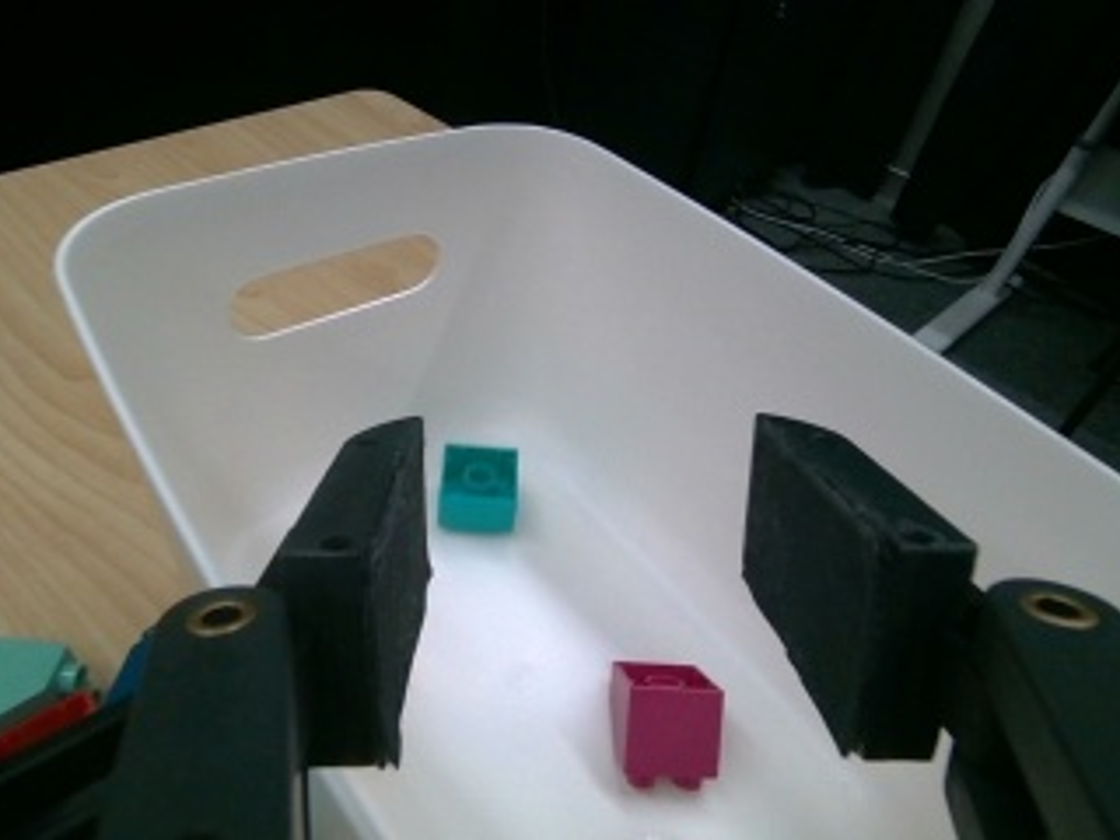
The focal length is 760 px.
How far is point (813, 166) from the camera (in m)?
2.206
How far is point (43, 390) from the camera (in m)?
0.357
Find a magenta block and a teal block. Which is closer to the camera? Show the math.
Magenta block: pixel (666, 701), depth ~ 24.3 cm
Teal block: pixel (481, 467), depth ~ 32.4 cm
Comparison: 24.3 < 32.4
Closer: magenta block
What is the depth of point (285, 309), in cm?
42.3
